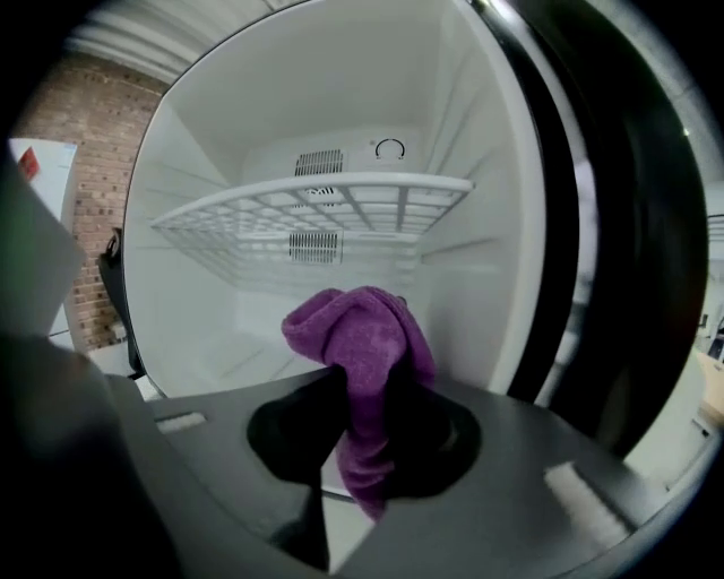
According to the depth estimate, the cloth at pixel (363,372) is 86 millimetres from the camera.
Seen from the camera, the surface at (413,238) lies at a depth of 237 millimetres.
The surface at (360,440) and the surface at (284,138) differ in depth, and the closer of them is the surface at (360,440).
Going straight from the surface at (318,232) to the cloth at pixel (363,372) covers 235 millimetres.
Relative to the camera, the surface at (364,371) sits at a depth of 86 millimetres.
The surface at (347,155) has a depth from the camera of 234 millimetres.
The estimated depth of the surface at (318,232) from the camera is 264 millimetres.
